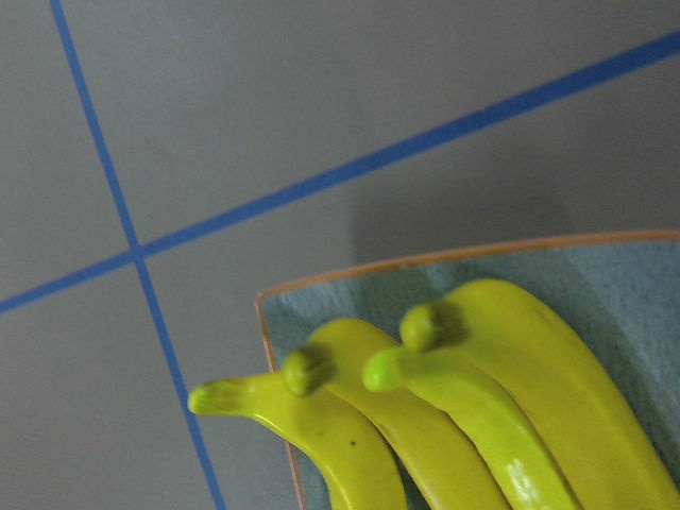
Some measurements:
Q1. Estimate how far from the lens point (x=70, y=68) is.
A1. It's roughly 381 millimetres from the lens.

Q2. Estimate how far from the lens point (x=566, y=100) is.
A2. It's roughly 256 millimetres from the lens.

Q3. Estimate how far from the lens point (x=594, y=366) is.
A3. It's roughly 214 millimetres from the lens.

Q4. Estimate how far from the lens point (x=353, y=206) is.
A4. It's roughly 310 millimetres from the lens.

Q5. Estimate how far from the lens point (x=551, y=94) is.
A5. It's roughly 258 millimetres from the lens.

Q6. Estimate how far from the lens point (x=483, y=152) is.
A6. It's roughly 275 millimetres from the lens.

